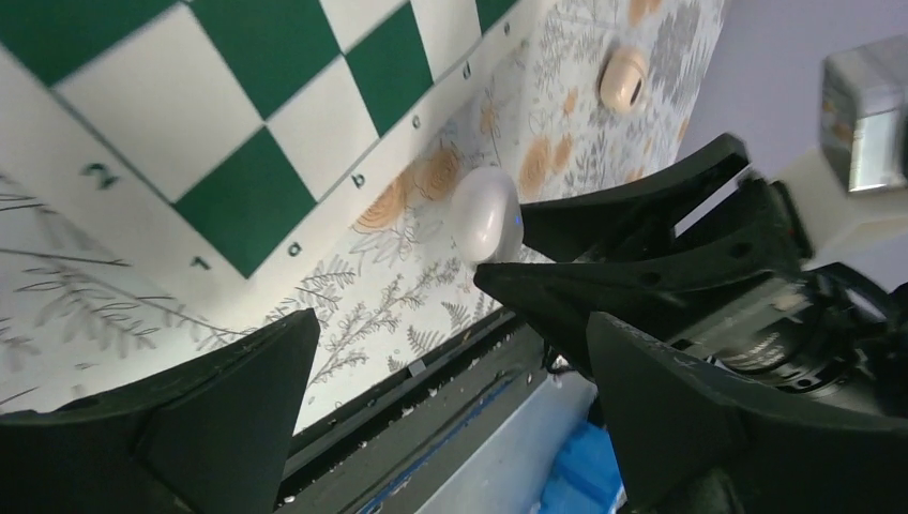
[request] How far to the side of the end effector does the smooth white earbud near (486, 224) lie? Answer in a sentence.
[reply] The left-right offset of the smooth white earbud near (486, 224) with respect to the end effector is 1.5 centimeters right.
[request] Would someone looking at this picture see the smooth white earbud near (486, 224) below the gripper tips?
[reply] No.
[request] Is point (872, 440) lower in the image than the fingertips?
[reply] Yes.
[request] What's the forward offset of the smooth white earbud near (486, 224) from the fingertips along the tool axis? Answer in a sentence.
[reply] Looking down the gripper's axis, the fingertips are behind the smooth white earbud near (486, 224) by 6.0 centimeters.
